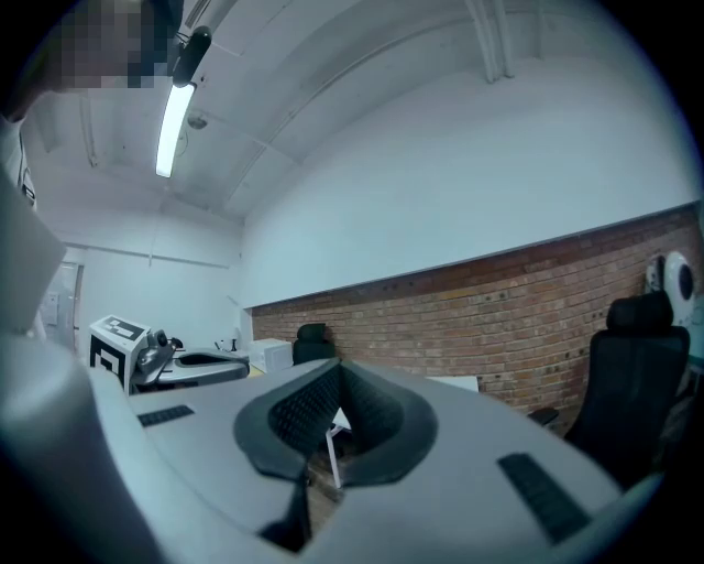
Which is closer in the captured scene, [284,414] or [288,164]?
[284,414]

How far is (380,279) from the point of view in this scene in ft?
3.45

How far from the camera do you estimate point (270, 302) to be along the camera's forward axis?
177.5cm

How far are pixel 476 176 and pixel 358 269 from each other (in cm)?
93.4

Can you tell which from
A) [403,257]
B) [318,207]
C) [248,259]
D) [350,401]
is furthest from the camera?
[248,259]

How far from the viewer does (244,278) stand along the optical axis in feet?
7.49

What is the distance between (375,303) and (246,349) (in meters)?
2.22

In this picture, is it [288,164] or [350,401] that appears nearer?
[350,401]

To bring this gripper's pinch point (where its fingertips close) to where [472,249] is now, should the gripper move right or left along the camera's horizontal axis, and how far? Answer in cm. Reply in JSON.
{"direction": "right", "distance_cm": 63.6}

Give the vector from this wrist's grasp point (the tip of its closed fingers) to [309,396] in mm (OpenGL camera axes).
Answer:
(-14, -8, 30)

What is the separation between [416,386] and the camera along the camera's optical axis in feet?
0.24

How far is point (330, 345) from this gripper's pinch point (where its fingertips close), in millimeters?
1236

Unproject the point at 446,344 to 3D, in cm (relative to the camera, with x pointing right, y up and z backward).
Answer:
(57.5, -38.1, -88.1)

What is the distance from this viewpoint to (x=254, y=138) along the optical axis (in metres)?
1.26

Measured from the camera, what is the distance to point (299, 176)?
1672mm

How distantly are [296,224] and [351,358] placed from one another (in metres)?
1.36

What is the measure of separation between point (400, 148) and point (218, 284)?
282.6 centimetres

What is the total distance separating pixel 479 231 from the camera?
717mm

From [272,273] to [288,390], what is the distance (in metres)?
1.93

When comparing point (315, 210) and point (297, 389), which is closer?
point (297, 389)

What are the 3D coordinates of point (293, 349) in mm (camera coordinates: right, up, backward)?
(-545, -663, -1483)

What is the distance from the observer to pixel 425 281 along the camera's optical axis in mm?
997

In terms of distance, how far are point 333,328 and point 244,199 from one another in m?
2.34

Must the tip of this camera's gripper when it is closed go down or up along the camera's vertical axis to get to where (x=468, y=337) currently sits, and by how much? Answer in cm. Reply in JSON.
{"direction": "down", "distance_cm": 27.5}

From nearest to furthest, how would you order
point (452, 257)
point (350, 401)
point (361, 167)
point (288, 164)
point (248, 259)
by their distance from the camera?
point (350, 401)
point (452, 257)
point (361, 167)
point (288, 164)
point (248, 259)

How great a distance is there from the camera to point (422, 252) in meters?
0.89

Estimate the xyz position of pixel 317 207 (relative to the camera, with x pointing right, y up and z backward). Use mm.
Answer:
(-297, 664, -1428)
